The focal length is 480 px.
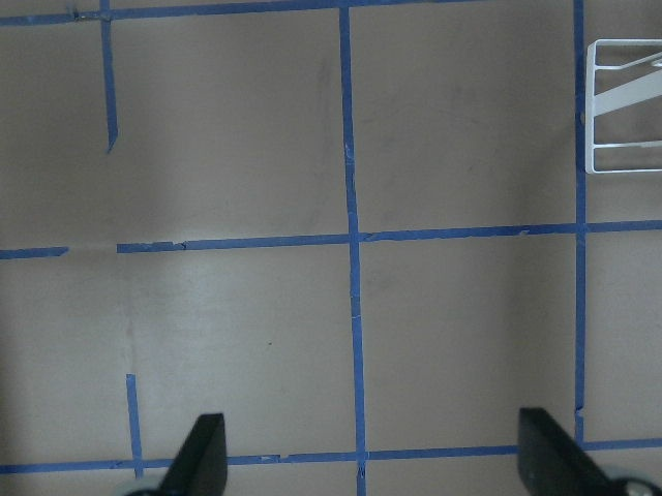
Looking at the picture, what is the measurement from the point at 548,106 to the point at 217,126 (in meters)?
0.340

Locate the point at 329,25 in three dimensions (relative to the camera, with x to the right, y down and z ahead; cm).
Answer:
(-0.4, -22.5, 48.5)

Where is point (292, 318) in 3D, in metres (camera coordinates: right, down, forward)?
(-0.044, 0.076, 0.514)

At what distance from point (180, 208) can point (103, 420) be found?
0.249 metres

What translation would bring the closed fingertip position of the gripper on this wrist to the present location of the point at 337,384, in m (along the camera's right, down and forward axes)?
(-0.007, 0.090, 0.360)

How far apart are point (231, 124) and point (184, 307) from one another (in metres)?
0.199

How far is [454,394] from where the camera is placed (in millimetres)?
520

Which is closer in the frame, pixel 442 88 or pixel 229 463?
pixel 442 88

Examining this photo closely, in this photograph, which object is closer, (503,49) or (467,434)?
(503,49)

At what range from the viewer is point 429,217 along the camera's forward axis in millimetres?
502

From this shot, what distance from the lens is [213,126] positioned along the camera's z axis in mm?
496

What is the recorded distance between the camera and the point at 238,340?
1.694 ft

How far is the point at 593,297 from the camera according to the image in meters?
0.509

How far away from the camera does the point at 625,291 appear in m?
0.508

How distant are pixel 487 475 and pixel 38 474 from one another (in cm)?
49.8

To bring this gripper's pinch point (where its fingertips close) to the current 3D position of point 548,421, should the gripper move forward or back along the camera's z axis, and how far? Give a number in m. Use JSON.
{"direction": "back", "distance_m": 0.027}

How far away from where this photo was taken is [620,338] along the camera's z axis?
51.3 centimetres

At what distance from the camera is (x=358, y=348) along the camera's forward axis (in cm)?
51.6

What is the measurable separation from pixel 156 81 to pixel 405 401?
0.426 m

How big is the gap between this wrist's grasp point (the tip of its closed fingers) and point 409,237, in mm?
358

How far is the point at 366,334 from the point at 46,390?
1.164 feet

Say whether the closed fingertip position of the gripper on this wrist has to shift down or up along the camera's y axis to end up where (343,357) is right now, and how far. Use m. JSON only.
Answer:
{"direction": "down", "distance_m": 0.060}

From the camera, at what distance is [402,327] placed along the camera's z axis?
51.3cm

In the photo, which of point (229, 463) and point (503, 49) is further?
point (229, 463)

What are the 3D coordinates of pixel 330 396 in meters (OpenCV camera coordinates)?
(-0.003, 0.161, 0.521)
